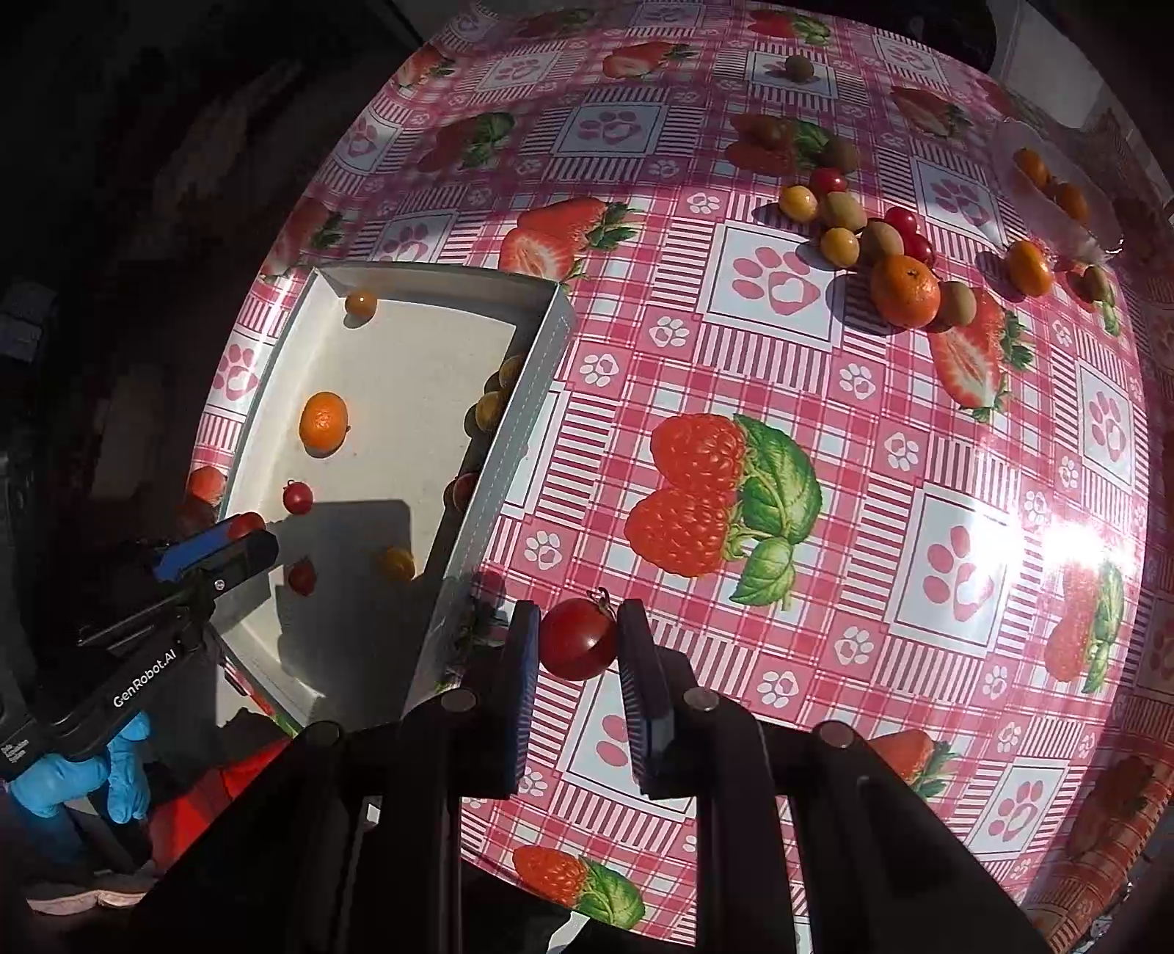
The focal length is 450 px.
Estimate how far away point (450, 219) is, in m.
0.272
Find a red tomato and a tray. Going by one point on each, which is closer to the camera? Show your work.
Red tomato: at (577, 634), depth ~ 11.8 cm
Tray: at (360, 650), depth ~ 24.4 cm
Compare the depths: 11.8 < 24.4
Closer to the camera: red tomato
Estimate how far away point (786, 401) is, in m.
0.195
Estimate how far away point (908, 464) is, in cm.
17.3
